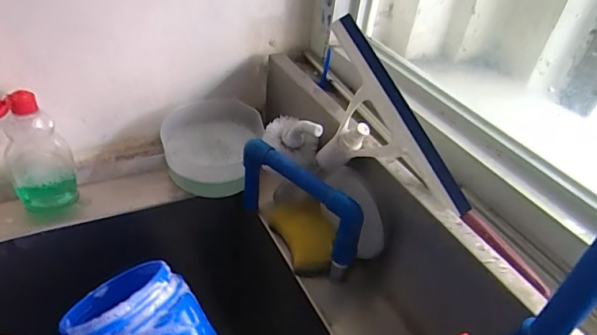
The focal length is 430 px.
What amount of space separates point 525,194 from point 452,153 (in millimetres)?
92

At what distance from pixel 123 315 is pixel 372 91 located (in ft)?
1.08

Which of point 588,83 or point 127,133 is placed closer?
point 127,133

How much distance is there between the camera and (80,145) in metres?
0.60

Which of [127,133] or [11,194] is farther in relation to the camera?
[127,133]

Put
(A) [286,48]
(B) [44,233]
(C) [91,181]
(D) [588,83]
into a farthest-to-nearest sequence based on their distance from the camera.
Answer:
(D) [588,83], (A) [286,48], (C) [91,181], (B) [44,233]

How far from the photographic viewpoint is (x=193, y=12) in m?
0.56

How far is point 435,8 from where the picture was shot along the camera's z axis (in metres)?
0.73

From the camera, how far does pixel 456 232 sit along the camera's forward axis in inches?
15.63

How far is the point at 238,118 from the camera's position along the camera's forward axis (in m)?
0.67

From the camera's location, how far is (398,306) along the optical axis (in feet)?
1.64

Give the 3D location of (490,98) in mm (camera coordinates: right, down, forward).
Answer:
(368, -133, 833)

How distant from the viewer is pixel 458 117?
0.52 m

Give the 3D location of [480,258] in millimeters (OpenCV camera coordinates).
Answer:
(158, 79, 374)

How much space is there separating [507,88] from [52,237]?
31.20 inches

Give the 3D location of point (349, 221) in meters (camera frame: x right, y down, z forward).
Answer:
(0.055, 0.058, 0.466)

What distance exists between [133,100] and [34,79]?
0.12 meters

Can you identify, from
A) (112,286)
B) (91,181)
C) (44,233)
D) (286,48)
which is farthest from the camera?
(286,48)

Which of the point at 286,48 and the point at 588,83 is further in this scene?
the point at 588,83

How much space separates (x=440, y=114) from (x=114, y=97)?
433 millimetres

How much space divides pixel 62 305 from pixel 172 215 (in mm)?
190

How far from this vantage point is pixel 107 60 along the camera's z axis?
560mm

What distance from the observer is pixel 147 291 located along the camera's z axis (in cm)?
40.9
